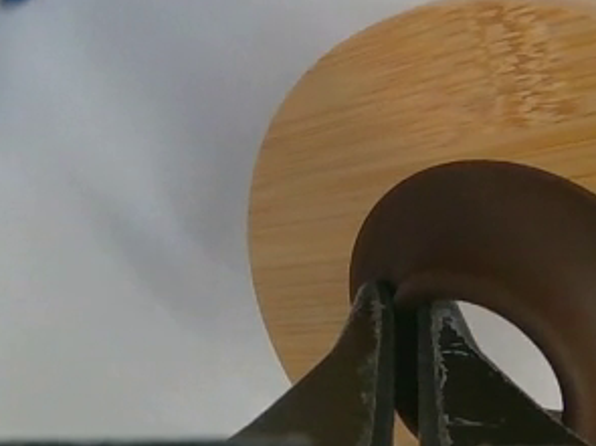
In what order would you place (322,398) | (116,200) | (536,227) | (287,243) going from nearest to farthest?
(322,398), (536,227), (287,243), (116,200)

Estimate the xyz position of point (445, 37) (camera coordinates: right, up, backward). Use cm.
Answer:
(2.3, 2.9, -12.1)

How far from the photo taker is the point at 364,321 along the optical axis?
0.12m

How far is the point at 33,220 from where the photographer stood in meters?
0.26

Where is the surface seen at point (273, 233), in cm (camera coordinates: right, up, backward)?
(-0.4, -0.2, -16.1)

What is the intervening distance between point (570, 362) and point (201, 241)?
0.461ft

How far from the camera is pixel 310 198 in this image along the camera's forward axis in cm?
15.1

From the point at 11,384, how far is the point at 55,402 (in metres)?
0.02

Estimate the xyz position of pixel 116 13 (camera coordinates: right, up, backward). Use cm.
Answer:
(-4.8, 5.7, -22.0)

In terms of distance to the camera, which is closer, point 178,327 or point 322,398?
point 322,398

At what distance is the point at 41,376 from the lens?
0.29 m

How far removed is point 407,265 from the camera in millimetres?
135

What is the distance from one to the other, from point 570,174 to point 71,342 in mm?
201

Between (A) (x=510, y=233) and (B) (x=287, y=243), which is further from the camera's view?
(B) (x=287, y=243)

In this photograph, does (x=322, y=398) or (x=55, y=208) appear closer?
(x=322, y=398)

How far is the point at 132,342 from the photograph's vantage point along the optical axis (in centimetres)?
26.6

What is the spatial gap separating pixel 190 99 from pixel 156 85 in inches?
0.42

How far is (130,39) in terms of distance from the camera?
22.2cm

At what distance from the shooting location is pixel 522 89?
0.12 meters

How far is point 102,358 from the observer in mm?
273

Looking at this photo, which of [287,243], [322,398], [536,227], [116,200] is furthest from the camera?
[116,200]

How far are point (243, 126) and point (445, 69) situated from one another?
0.341 feet
